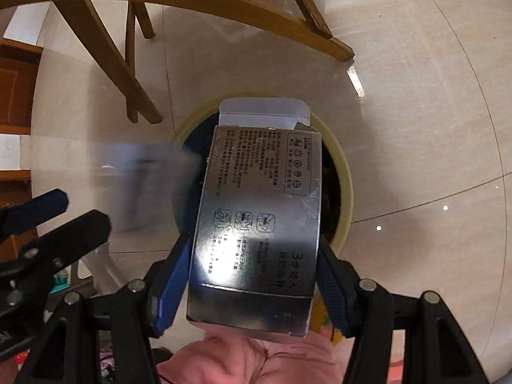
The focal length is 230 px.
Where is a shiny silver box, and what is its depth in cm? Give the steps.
Position in the image: (253, 264)
Endpoints: (196, 226), (318, 236)
Span in pixels = sqrt((318 - 196)^2 + (236 - 226)^2) = 122 px
Real span: about 5.8 cm
Depth = focal length * real span / span in pixels = 230 * 5.8 / 122 = 10.9 cm
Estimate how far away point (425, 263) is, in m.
0.36
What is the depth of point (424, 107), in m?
0.36
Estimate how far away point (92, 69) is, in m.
0.76
